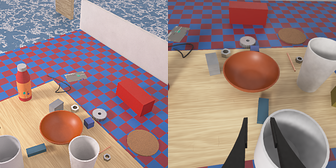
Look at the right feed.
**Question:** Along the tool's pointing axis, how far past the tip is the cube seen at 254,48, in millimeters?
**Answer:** 295 mm

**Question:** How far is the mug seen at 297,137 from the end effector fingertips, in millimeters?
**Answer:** 131 mm

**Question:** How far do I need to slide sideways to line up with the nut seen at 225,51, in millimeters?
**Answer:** Left 81 mm

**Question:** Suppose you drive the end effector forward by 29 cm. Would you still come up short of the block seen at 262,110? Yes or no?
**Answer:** No

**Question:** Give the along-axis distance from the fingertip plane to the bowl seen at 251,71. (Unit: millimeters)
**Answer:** 236 mm

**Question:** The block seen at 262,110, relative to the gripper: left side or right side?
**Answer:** Right

